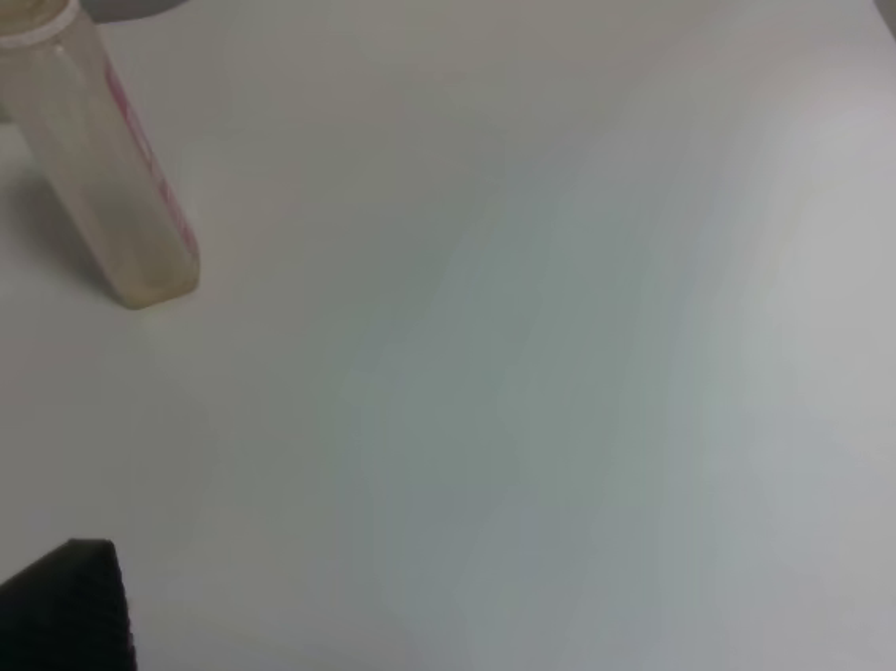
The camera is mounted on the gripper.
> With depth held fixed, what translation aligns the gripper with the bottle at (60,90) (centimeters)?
left by 16.3 cm, then up by 4.0 cm
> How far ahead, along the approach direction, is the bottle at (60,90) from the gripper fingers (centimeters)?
26.3 cm
